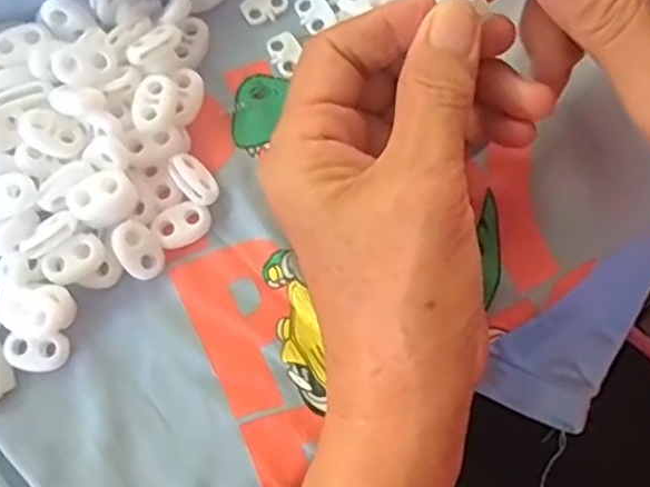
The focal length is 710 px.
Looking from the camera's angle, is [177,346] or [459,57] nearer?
[459,57]

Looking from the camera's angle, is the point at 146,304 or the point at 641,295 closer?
the point at 146,304

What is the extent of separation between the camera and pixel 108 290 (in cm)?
26.0

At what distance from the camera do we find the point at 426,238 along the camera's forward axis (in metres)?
0.194

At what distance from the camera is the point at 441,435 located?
20.7 centimetres

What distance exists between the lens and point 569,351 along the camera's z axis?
1.230ft

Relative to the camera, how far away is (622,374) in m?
0.378

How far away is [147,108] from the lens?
25.8 cm

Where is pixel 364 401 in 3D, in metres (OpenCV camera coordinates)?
(0.011, 0.046, 0.206)

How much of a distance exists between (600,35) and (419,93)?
0.182 ft

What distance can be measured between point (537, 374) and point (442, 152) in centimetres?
21.8

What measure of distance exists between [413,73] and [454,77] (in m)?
0.012

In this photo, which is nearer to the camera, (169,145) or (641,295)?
(169,145)

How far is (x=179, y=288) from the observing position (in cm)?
26.2

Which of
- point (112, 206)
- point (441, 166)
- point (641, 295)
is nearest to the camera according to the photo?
point (441, 166)

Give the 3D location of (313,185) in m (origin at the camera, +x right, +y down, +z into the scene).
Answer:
(-0.003, -0.017, 0.209)

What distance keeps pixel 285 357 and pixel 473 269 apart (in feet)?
0.273

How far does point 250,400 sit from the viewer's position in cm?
25.0

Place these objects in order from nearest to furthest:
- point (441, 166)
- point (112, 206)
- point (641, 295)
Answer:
1. point (441, 166)
2. point (112, 206)
3. point (641, 295)

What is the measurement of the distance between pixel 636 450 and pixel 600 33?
0.827 feet

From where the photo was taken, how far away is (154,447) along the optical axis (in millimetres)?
248

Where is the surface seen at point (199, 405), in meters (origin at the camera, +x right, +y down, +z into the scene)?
(-0.044, 0.057, 0.251)

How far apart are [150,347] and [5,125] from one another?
9.7 centimetres
